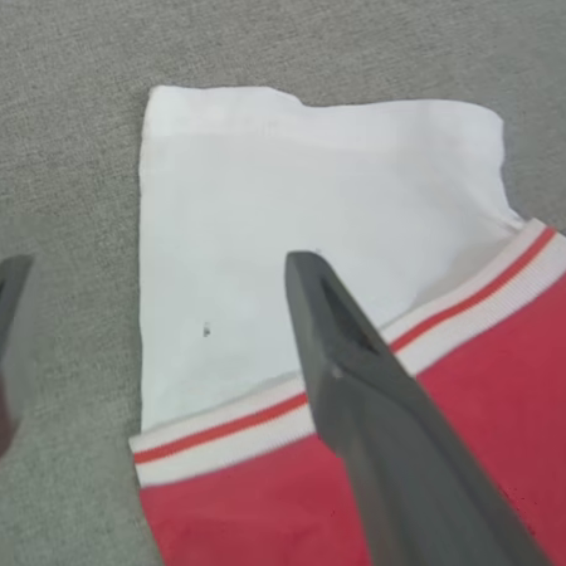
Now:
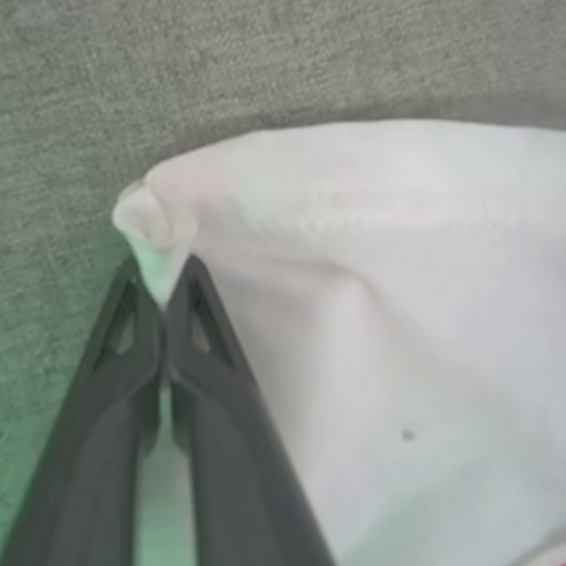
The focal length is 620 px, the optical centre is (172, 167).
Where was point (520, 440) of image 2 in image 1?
[380, 254]
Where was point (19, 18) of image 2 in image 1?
[131, 95]
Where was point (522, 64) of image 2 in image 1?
[364, 99]
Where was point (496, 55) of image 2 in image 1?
[350, 96]
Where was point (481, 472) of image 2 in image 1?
[362, 270]
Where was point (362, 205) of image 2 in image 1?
[286, 153]
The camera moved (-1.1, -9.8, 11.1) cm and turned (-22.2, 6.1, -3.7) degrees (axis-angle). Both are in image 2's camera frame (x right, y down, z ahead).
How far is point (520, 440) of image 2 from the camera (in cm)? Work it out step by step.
In image 1: (380, 254)
Lens distortion: too large to triangulate
Depth by eye ≈ 10.5 cm
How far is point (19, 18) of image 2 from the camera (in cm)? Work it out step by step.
In image 1: (131, 95)
Lens distortion: small
With the camera's turn undone = (131, 95) rotated by (22.2, -6.1, 3.7) degrees = (67, -183)
Shift in y = -183 − 18 = -201 px
Pixels from centre = -183 − 167 = -350 px
Depth = (focal length × move down − pixels from centre × move ahead) ÷ shift = (620 × (-9.8) − (-350) × 11.1) ÷ (-201) = (-6076 − (-3885)) ÷ (-201) = -2191 ÷ (-201) = 10.9 cm
